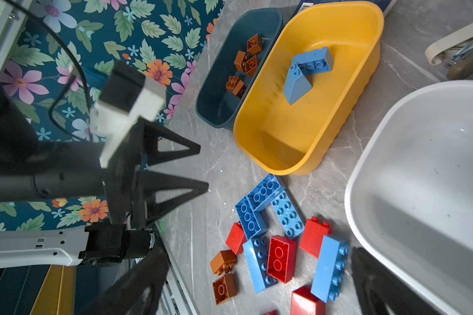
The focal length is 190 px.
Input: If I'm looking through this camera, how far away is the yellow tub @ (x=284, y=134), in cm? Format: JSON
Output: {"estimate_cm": 33.5}
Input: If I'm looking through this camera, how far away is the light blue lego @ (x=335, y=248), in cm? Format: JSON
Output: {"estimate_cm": 21.6}
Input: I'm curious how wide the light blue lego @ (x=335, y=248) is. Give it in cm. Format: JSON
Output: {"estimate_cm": 3.3}
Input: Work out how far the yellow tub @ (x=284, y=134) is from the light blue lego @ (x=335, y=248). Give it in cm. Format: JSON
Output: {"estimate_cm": 18.2}
